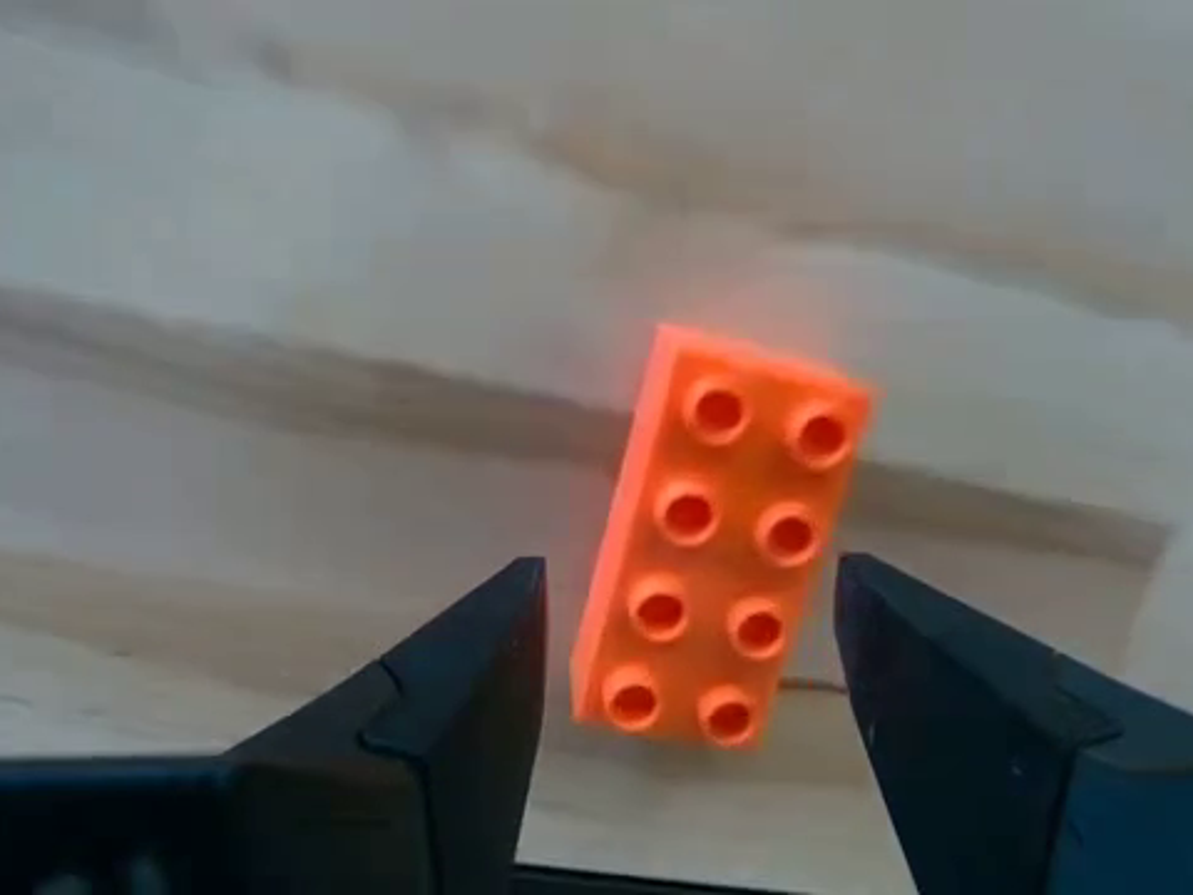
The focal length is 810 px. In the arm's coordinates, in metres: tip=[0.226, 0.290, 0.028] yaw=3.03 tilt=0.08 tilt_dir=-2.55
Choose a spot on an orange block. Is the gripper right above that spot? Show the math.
Orange block: pixel (722, 525)
Going straight down, the gripper lands at: (686, 540)
Offset right in the picture ≈ 0.006 m
Offset up in the picture ≈ 0.002 m
Picture right, in the arm's axes = (cos(yaw), sin(yaw)) = (cos(3.03), sin(3.03)) = (-0.994, 0.111)
Picture up, in the arm's axes = (-sin(yaw), cos(yaw)) = (-0.111, -0.994)
Move = offset right × picture right + offset up × picture up = 0.006 × (-0.994, 0.111) + 0.002 × (-0.111, -0.994) = (-0.006, -0.001) m
Target = tip + move = (0.226, 0.290) + (-0.006, -0.001) = (0.220, 0.289) m
Length of the move = √((-0.006)² + (-0.001)²) = 0.006 m
Lined up (within 0.02 m)? 0.006 < 0.02, so yes
